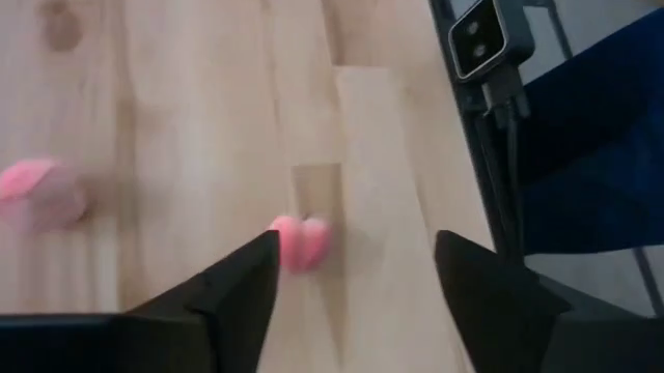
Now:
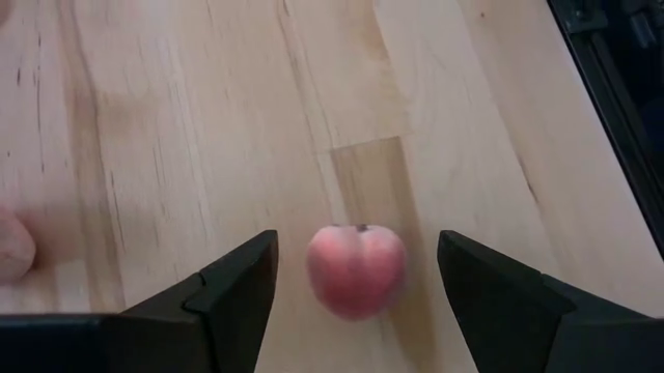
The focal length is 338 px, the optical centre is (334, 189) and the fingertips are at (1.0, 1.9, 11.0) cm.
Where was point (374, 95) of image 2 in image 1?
[326, 133]
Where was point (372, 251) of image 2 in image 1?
[310, 233]
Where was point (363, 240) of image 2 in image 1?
[305, 225]
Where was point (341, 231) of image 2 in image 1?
[292, 219]
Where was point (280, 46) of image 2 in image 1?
[268, 88]
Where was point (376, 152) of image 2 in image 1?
[323, 171]
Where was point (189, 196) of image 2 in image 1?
[193, 182]
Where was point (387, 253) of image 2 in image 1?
[319, 235]
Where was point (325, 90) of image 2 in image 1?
[294, 124]
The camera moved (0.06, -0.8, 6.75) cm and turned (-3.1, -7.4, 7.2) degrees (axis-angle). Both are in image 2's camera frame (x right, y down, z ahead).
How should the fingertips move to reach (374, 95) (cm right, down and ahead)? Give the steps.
Same point in image 1: (326, 133)
Lens distortion: small
With the camera's turn undone = (326, 133) rotated by (3.1, 7.4, -7.2) degrees = (362, 112)
Disparity in y = 112 − 95 = 17 px
Pixels from centre = 112 − 189 = -77 px
Depth = (focal length × move down − pixels from centre × move ahead) / disparity = (338 × (-0.8) − (-77) × 6.75) / 17 = (-270.4 − (-519.75)) / 17 = 249.35 / 17 = 14.7 cm
Right of the camera = (x − centre x) × depth / focal length = (374 − 334) × 14.7 / 338 = 1.7 cm
Down from the camera = (y − centre y) × depth / focal length = (95 − 189) × 14.7 / 338 = -4.1 cm
Offset = (right, down, depth) − fingertips = (1.7, -4.1, 14.7) − (1.0, 1.9, 11.0) = (0.7, -6.0, 3.7) cm
Between the fingers? no
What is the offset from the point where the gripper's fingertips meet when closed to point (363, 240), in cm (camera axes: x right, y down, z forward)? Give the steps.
Same point in image 1: (305, 225)
Lens distortion: small
With the camera's turn undone = (305, 225) rotated by (3.1, 7.4, -7.2) degrees = (352, 207)
Disparity in y = 207 − 240 = -33 px
Pixels from centre = 207 − 189 = 18 px
Depth = (focal length × move down − pixels from centre × move ahead) / disparity = (338 × (-0.8) − 18 × 6.75) / (-33) = (-270.4 − 121.5) / (-33) = -391.9 / (-33) = 11.9 cm
Right of the camera = (x − centre x) × depth / focal length = (363 − 334) × 11.9 / 338 = 1.0 cm
Down from the camera = (y − centre y) × depth / focal length = (240 − 189) × 11.9 / 338 = 1.8 cm
Offset = (right, down, depth) − fingertips = (1.0, 1.8, 11.9) − (1.0, 1.9, 11.0) = (0.0, -0.1, 0.9) cm
Between the fingers? maybe
